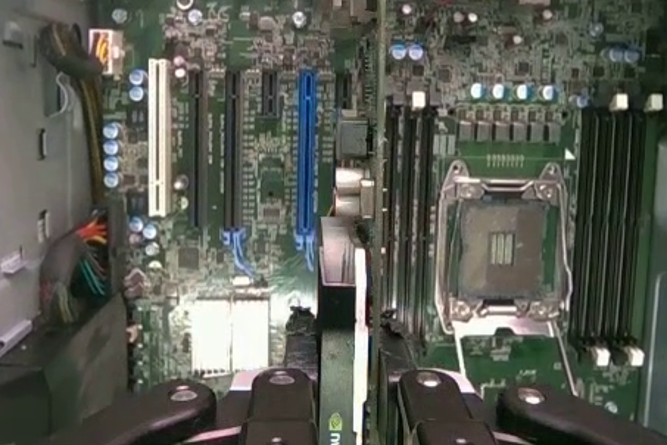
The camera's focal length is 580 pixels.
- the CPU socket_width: 0.077 m.
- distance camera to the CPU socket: 0.339 m.
